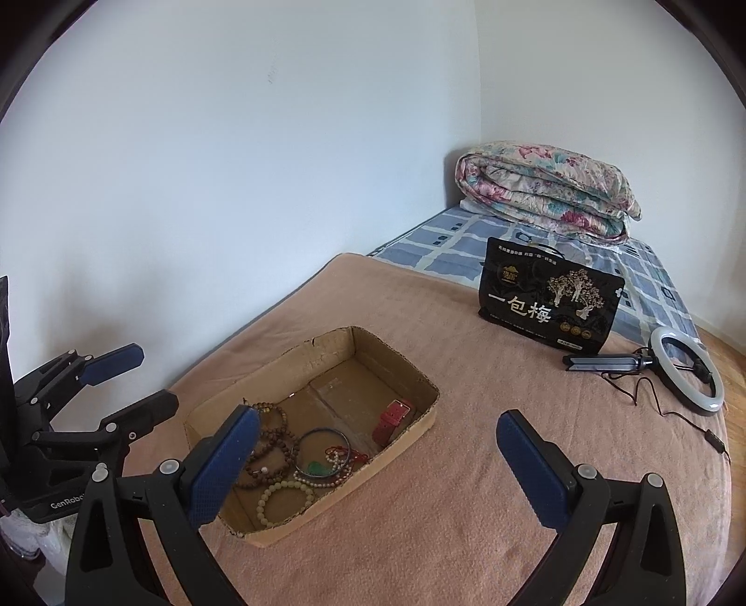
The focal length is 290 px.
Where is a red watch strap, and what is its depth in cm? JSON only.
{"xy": [393, 417], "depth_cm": 27.3}
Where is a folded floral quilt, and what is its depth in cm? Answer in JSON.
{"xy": [545, 191], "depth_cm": 83.4}
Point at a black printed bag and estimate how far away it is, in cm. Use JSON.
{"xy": [551, 300], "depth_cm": 39.1}
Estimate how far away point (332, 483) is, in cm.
27.1
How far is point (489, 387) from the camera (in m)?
0.368
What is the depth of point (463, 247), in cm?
77.0
